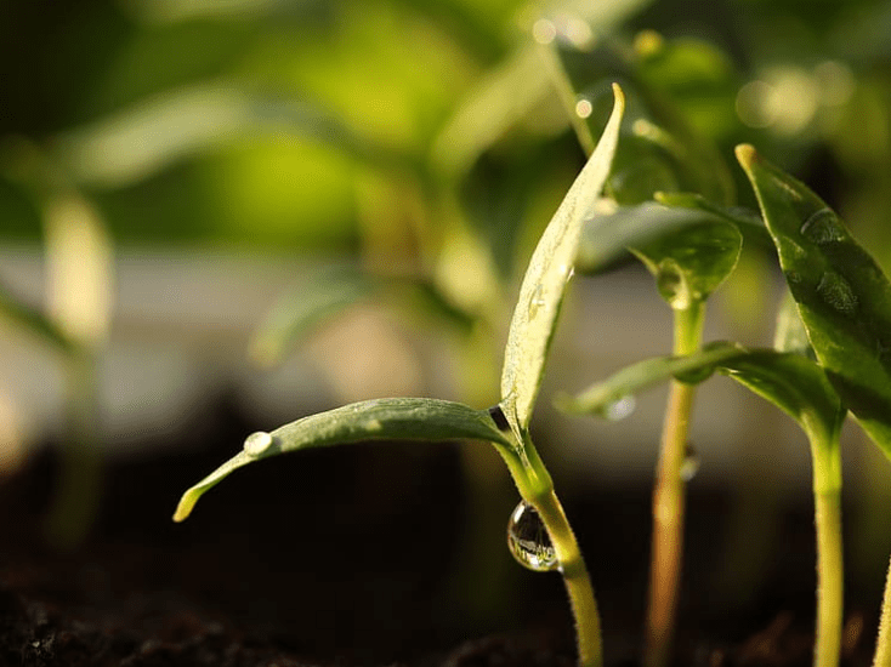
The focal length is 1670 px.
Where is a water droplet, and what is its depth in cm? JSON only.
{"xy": [531, 540], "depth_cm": 10.0}
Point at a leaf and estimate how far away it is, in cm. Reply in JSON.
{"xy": [551, 280], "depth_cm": 8.5}
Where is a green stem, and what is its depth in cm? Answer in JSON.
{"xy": [670, 501], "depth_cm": 10.9}
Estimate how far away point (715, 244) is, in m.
0.10
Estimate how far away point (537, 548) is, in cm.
10.0
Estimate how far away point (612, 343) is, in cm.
21.9
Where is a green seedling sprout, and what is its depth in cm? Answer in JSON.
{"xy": [62, 337], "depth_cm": 15.2}
